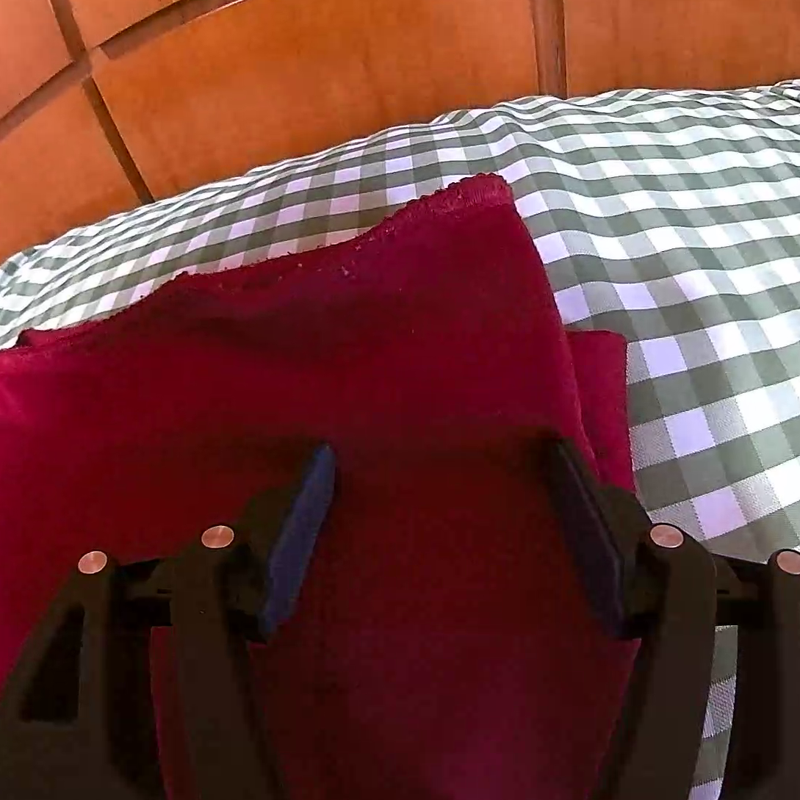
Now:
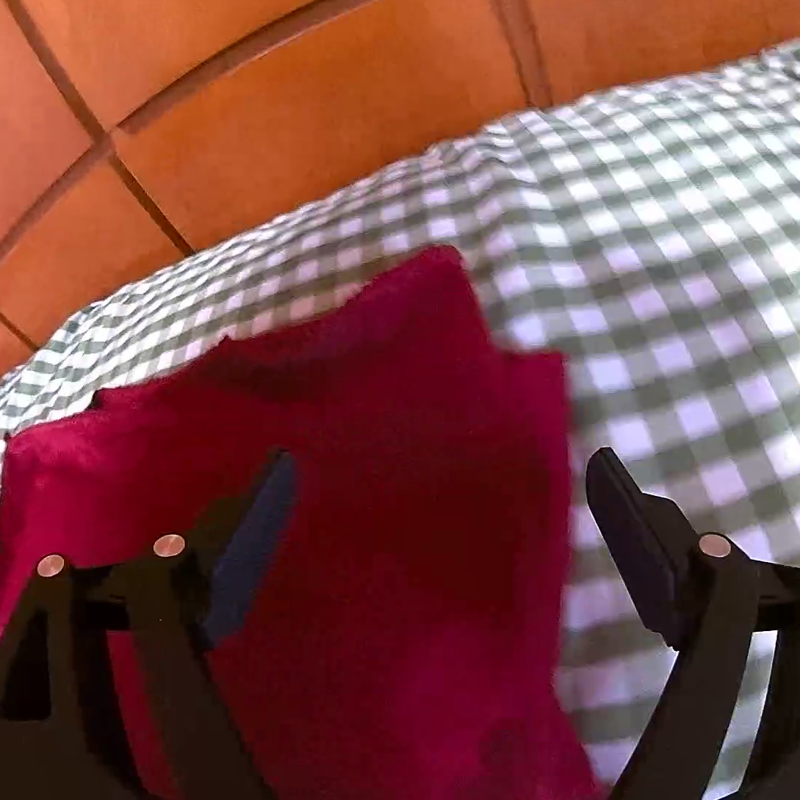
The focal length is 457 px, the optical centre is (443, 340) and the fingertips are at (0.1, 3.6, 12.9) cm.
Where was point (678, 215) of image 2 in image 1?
[713, 206]
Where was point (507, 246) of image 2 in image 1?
[538, 206]
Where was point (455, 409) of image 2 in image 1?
[495, 375]
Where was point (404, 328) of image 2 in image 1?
[426, 272]
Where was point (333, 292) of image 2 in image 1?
[323, 235]
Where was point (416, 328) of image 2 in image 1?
[443, 274]
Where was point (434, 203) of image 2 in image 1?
[448, 158]
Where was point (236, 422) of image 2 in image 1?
[188, 374]
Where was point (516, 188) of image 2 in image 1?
[543, 155]
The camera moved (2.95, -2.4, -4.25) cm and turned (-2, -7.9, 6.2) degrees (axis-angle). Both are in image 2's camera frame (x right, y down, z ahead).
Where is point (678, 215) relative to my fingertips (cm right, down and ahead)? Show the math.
Match in image 1: (713, 206)
Lens distortion: too large to triangulate
Depth ≈ 21.8 cm
Right of the camera ≈ 12.8 cm
Down from the camera ≈ -6.8 cm
Offset = (right, down, depth) − fingertips = (12.8, -6.8, 21.8) − (0.1, 3.6, 12.9) = (12.7, -10.4, 8.9) cm
Would closing now pinch that exact spot? no
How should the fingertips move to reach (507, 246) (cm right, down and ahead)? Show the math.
Match in image 1: (538, 206)
Lens distortion: small
Without the rotation = (538, 206) rotated by (2, 7.9, -6.2) degrees = (591, 170)
Shift in x = 591 − 507 = 84 px
Pixels from centre = 591 − 443 = 148 px
Depth = (focal length × move right − pixels from centre × move ahead) ÷ shift = (457 × 2.95 − 148 × (-4.25)) ÷ 84 = (1348.15 − (-629)) ÷ 84 = 1977.15 ÷ 84 = 23.5 cm
Right of the camera = (x − centre x) × depth ÷ focal length = (507 − 443) × 23.5 ÷ 457 = 3.3 cm
Down from the camera = (y − centre y) × depth ÷ focal length = (246 − 340) × 23.5 ÷ 457 = -4.8 cm
Offset = (right, down, depth) − fingertips = (3.3, -4.8, 23.5) − (0.1, 3.6, 12.9) = (3.2, -8.4, 10.6) cm
Would closing now pinch that exact spot? no
